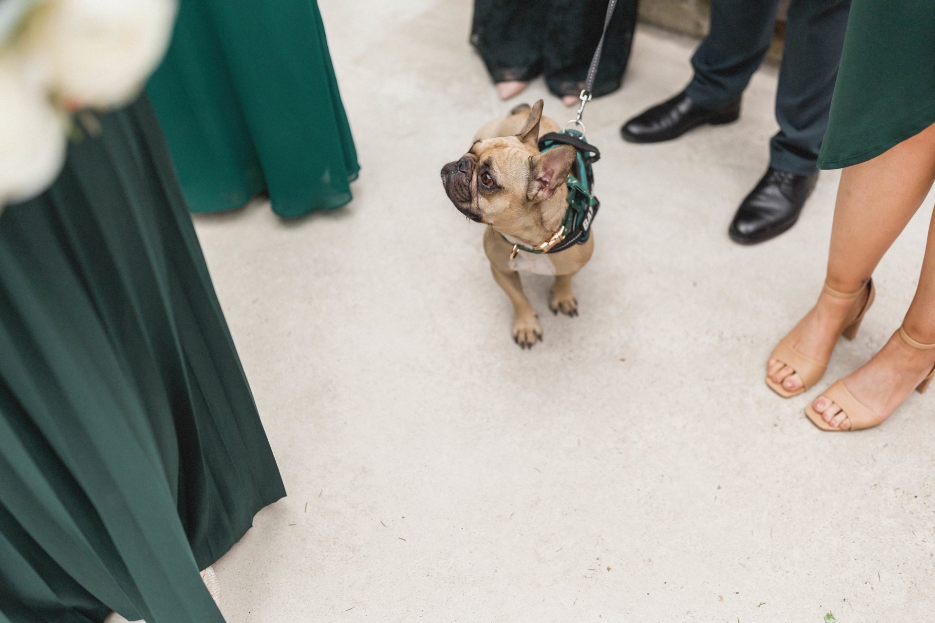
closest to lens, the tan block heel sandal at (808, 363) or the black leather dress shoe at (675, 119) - the tan block heel sandal
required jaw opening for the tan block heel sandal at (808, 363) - 0.08 m
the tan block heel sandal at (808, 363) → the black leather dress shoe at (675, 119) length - 0.68 m
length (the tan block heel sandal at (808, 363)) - 0.25 m
